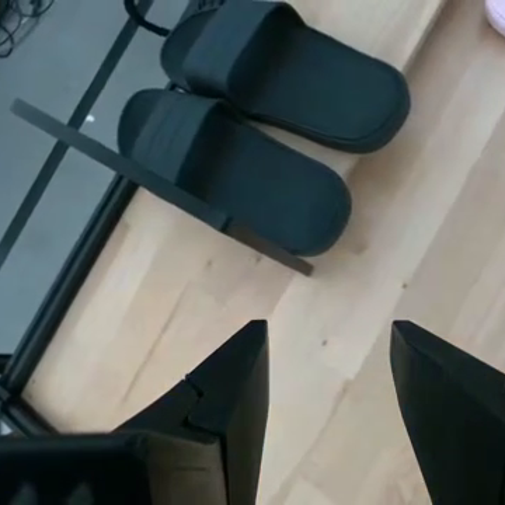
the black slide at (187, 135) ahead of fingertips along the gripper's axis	281 mm.
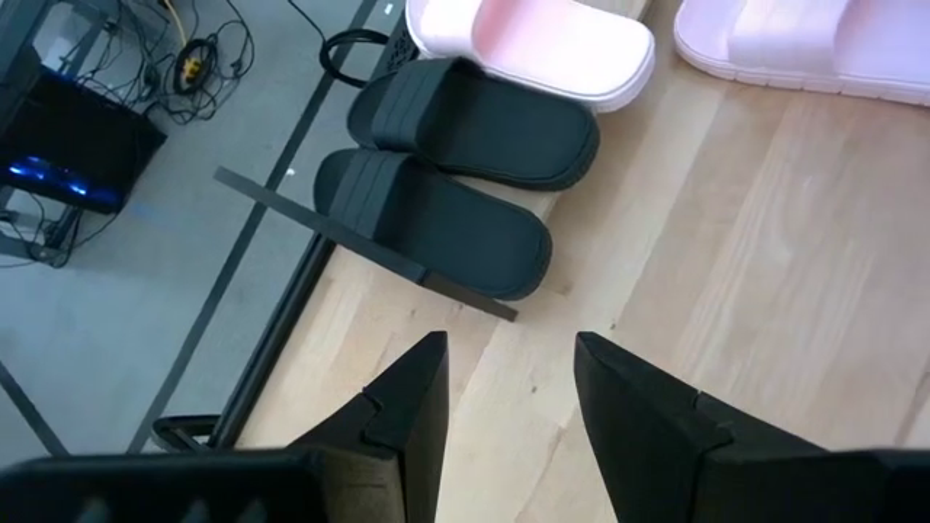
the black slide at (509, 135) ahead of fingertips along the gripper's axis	304 mm.
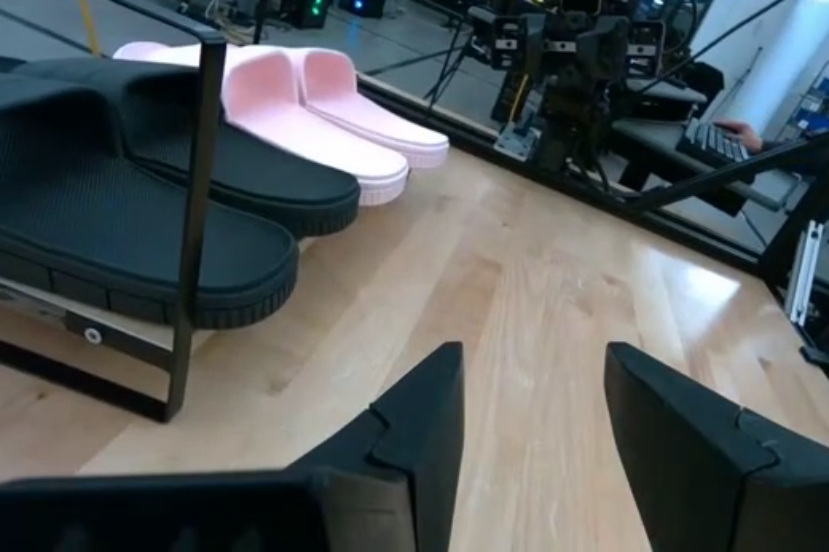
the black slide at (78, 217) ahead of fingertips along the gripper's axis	132 mm.
